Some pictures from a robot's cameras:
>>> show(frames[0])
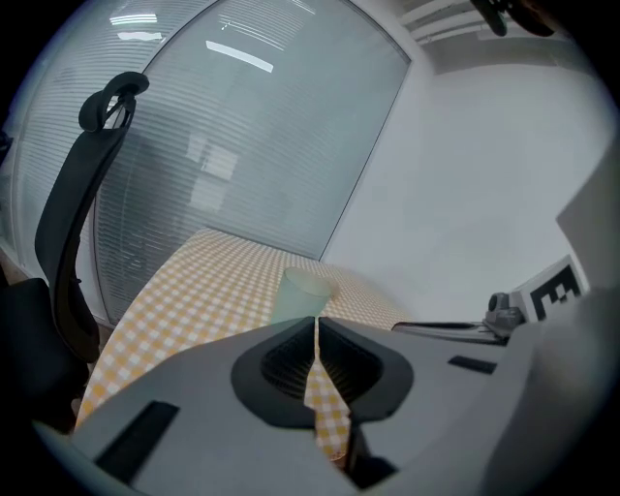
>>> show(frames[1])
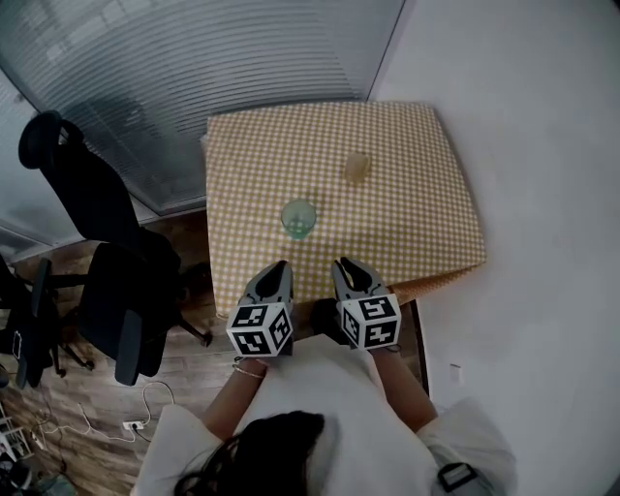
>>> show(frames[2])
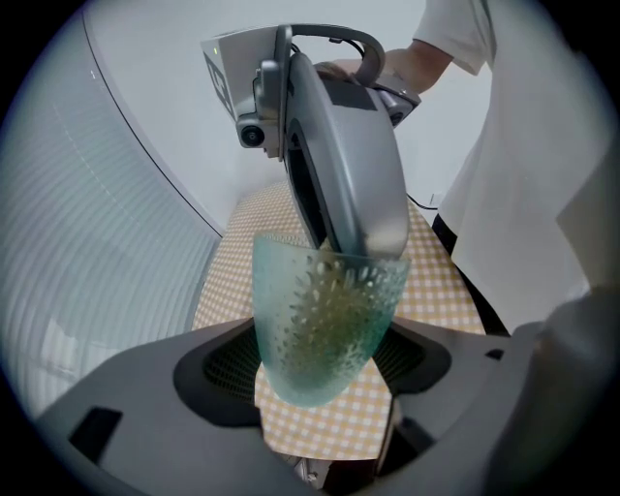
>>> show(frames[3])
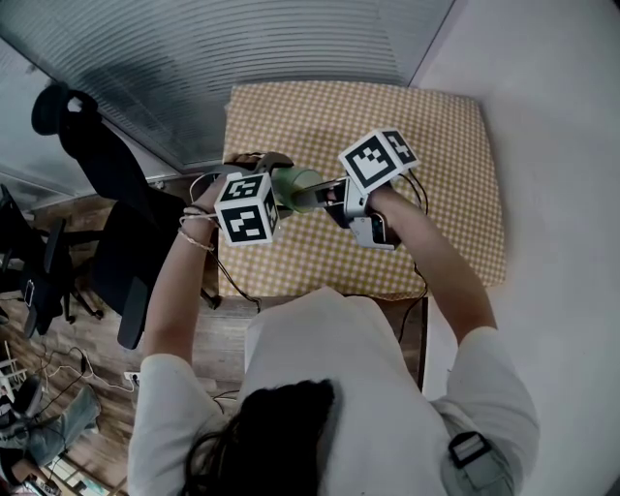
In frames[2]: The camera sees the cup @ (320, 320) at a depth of 4.5 cm.
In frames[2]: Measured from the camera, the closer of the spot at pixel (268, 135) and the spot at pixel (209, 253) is the spot at pixel (268, 135).
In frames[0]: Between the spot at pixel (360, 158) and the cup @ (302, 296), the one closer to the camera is the cup @ (302, 296).
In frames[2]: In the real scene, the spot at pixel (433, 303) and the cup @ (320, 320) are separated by 23.9 cm, point to point.
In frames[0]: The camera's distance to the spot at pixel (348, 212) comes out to 70.7 cm.
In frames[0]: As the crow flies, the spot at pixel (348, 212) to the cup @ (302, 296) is 61.1 cm.
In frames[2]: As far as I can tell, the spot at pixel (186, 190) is 36.4 cm from the camera.
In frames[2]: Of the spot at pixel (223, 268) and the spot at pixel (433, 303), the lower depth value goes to the spot at pixel (433, 303).
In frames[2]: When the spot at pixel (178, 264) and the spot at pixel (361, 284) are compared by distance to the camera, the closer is the spot at pixel (361, 284).
